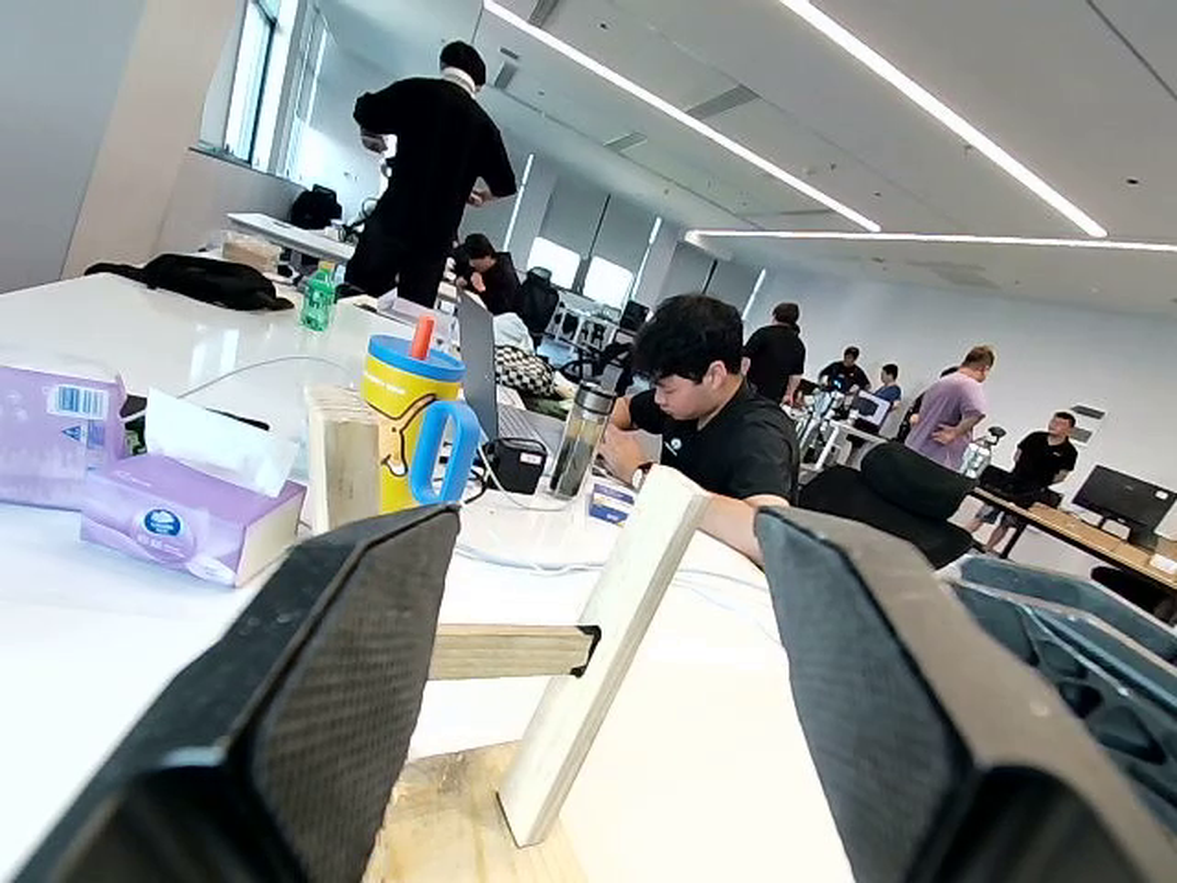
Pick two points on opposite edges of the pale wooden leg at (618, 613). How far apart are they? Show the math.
Actual span ~ 19.8 cm
Endpoints: (513, 832), (683, 479)
Span in pixels = sqrt((683 - 513)**2 + (832 - 479)**2) = 392 px
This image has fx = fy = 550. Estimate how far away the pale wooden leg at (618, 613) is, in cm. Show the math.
Depth = focal length * actual span / span in pixels = 550 * 19.8 / 392 = 27.8 cm
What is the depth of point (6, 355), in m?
0.391
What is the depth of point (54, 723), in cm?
28.2
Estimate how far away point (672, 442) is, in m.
1.133
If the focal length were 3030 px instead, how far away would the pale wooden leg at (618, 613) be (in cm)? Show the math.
Depth = focal length * actual span / span in pixels = 3030 * 19.8 / 392 = 153.0 cm
